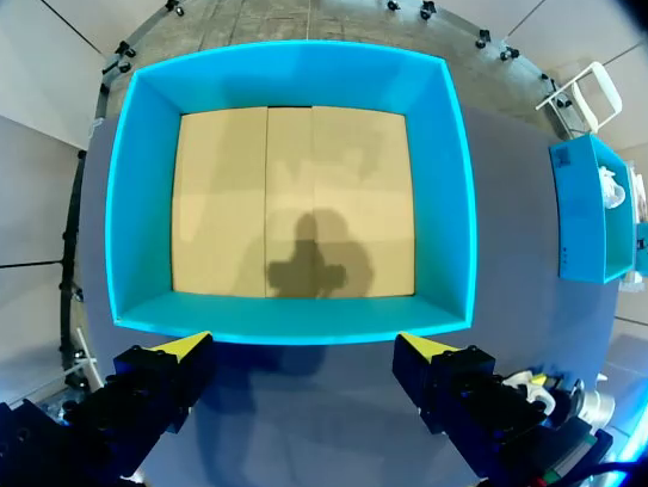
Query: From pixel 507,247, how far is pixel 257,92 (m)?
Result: Best guess: 0.481 m.
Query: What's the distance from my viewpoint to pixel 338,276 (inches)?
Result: It's 13.5 in away.
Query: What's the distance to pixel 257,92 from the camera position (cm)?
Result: Roughly 29.0 cm from the viewpoint.
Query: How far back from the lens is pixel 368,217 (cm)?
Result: Estimated at 34.6 cm.
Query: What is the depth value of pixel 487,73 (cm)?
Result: Somewhere near 121.8 cm.
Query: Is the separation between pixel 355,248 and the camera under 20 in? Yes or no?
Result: Yes.
